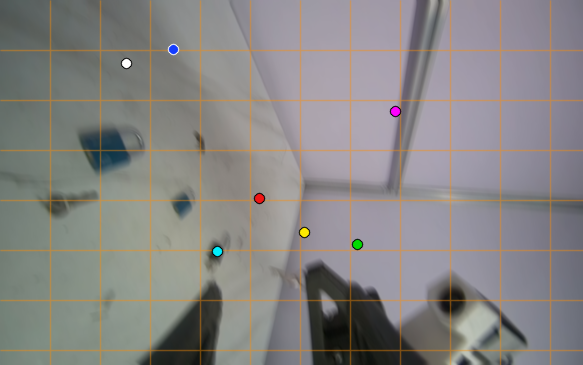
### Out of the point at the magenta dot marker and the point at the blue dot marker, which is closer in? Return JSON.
{"value": "point at the blue dot marker"}

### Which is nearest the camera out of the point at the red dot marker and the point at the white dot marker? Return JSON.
{"value": "point at the white dot marker"}

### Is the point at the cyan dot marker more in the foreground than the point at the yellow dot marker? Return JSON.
{"value": true}

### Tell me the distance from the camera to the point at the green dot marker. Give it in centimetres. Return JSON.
{"value_cm": 82.1}

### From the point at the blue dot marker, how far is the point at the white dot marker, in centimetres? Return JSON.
{"value_cm": 8.3}

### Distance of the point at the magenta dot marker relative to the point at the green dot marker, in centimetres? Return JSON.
{"value_cm": 48.9}

